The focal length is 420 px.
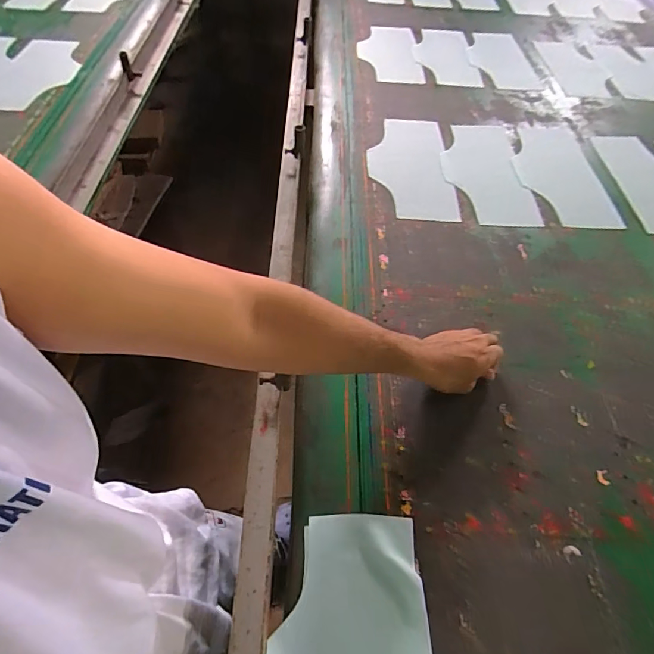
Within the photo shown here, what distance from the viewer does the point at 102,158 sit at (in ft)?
2.71

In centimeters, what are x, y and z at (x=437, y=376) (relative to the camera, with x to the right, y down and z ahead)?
(13.6, 6.0, 51.3)

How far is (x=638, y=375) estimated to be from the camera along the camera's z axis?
1.949 feet

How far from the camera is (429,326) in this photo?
635mm

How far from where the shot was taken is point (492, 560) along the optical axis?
46.3cm

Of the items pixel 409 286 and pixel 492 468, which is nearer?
pixel 492 468

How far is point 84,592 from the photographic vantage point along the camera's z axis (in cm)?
26.7

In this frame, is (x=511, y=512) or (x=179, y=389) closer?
(x=511, y=512)

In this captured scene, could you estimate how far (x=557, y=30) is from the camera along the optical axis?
3.958ft

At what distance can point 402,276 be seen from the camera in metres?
0.69

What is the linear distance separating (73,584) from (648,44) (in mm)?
1696

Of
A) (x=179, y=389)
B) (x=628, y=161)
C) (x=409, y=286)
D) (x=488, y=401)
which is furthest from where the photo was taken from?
(x=179, y=389)

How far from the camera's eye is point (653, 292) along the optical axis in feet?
2.27

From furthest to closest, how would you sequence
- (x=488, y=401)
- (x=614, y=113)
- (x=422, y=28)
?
1. (x=422, y=28)
2. (x=614, y=113)
3. (x=488, y=401)

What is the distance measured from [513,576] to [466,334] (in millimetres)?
284

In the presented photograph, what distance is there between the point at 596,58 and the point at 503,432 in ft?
3.77

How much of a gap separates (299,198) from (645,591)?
74.6 cm

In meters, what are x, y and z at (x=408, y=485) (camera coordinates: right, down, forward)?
(0.099, 0.193, 0.509)

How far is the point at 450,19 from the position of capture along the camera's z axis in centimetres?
127.0

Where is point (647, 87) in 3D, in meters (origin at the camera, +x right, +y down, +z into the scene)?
(0.812, -0.607, 1.059)

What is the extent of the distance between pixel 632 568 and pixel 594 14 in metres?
1.55

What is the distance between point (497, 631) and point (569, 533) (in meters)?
0.14

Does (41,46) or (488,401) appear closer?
(488,401)
